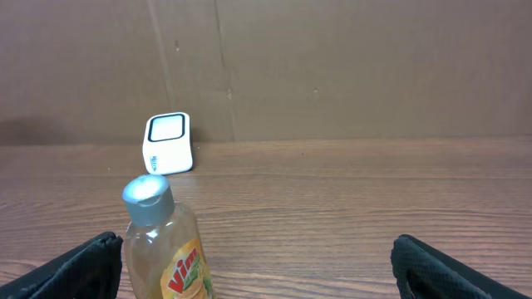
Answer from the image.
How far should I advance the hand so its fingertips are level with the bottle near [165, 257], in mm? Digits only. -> 69
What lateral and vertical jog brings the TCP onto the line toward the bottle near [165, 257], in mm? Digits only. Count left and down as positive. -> (70, 79)
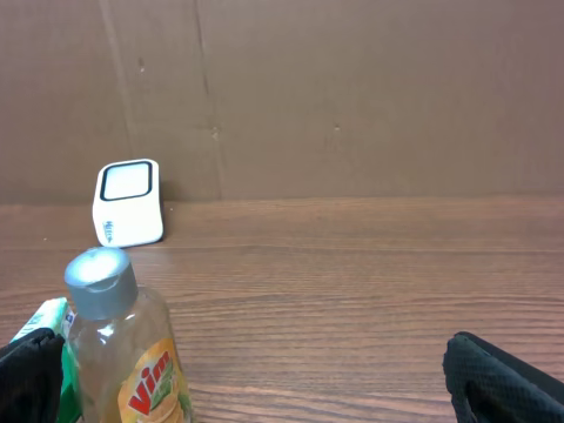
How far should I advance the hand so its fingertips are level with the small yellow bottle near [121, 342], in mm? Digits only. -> 71
